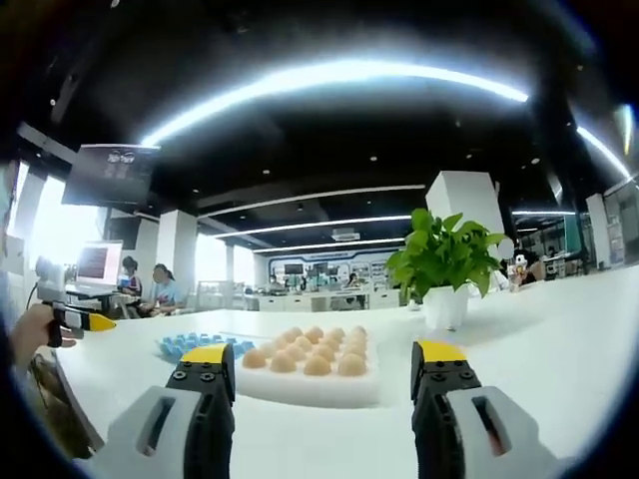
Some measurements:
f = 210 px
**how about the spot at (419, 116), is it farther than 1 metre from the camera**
Yes

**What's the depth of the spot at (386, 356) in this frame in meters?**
0.4 metres

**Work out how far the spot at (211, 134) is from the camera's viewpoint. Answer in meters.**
2.2 metres

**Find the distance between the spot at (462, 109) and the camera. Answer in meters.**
1.8 metres

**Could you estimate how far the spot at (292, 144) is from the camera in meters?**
2.7 metres

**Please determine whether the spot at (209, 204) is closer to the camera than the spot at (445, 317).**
No

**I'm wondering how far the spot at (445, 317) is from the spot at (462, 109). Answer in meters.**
2.8 metres

